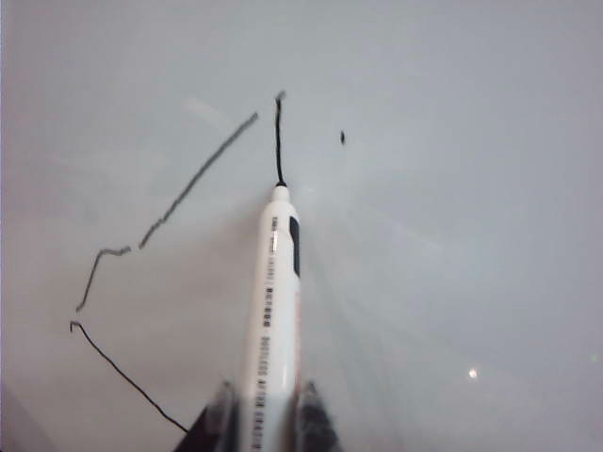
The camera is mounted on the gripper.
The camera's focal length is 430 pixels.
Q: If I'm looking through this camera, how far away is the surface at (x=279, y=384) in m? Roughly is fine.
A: approximately 0.09 m
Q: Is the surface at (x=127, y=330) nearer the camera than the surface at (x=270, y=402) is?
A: no
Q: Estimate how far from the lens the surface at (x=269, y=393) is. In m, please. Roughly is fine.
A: approximately 0.09 m
